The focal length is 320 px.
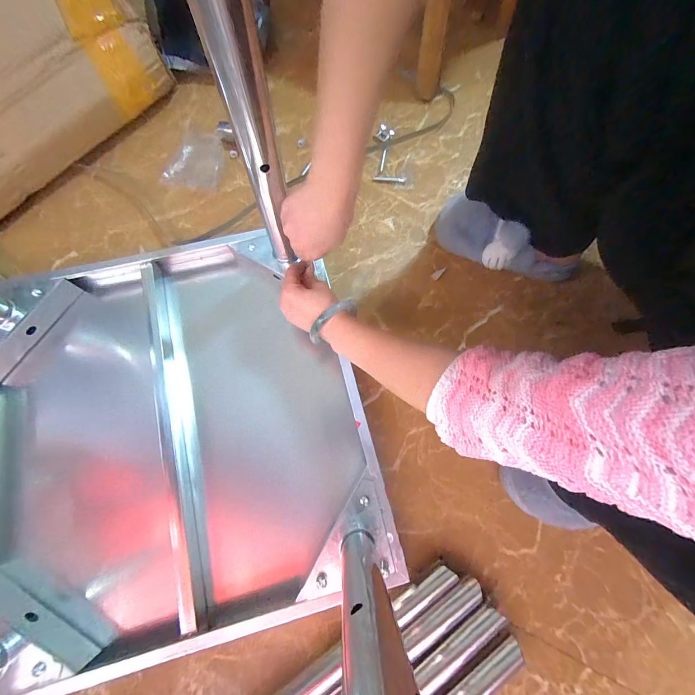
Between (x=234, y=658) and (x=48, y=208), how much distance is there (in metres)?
0.694

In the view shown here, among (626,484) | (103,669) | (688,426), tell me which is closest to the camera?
(688,426)

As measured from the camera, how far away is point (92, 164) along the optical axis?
20.77 inches

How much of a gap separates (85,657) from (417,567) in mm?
382

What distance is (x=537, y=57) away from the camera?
0.302 metres

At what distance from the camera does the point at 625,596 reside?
0.391 meters

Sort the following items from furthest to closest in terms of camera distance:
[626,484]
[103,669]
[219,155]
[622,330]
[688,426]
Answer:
[219,155] > [622,330] > [103,669] > [626,484] > [688,426]

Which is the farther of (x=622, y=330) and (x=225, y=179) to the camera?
(x=225, y=179)

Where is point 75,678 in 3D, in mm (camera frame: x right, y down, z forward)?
(-280, 341, 330)

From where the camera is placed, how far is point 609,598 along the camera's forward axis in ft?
1.277

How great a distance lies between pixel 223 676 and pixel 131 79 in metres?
0.849

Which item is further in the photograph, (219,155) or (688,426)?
(219,155)

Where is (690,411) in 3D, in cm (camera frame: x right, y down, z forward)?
(14.9, 2.8, 13.9)

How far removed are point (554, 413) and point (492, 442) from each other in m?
0.053

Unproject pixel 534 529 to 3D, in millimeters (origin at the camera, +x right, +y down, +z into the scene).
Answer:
(238, 231, 407)

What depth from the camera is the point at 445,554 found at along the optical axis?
0.407 m

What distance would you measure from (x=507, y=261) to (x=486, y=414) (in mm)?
304

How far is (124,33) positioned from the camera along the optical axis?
0.489m

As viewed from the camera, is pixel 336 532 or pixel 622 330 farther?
pixel 622 330

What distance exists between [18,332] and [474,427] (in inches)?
22.96

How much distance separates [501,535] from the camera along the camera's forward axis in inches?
16.16

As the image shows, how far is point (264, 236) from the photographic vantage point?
0.470 m

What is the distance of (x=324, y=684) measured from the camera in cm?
34.4
